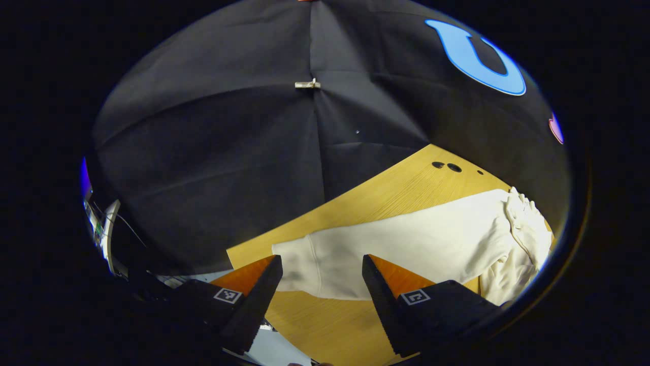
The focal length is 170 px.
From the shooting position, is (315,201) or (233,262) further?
(315,201)

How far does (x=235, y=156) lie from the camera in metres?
0.51

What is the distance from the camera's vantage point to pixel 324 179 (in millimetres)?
726

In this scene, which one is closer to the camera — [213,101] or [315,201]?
[213,101]

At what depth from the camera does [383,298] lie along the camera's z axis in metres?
0.08

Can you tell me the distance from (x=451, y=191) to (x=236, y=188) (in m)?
0.70

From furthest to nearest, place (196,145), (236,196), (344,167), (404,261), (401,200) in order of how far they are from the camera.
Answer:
(344,167)
(236,196)
(196,145)
(401,200)
(404,261)

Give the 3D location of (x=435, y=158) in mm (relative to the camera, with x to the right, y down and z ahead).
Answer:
(367, -106, 443)

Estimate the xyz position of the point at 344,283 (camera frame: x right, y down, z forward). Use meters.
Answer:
(0.025, 0.140, 0.175)

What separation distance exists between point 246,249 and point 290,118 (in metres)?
0.51

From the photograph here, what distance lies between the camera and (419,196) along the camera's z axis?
308mm

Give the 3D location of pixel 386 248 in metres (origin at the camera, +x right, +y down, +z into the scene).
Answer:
(0.090, 0.103, 0.212)

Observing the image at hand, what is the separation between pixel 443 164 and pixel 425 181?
0.15 meters

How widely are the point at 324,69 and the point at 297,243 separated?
65.4cm

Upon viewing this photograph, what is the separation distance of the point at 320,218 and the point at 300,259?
0.302 feet

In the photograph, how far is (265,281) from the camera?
0.10 meters

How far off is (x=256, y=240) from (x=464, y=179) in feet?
1.77

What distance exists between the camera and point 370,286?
108mm

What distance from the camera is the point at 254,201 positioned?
24.57 inches

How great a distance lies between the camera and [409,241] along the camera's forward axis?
0.712 feet

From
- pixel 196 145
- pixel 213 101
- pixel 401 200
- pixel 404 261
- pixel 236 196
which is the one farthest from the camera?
pixel 236 196

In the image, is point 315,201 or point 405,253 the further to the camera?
point 315,201

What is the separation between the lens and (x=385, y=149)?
2.073ft
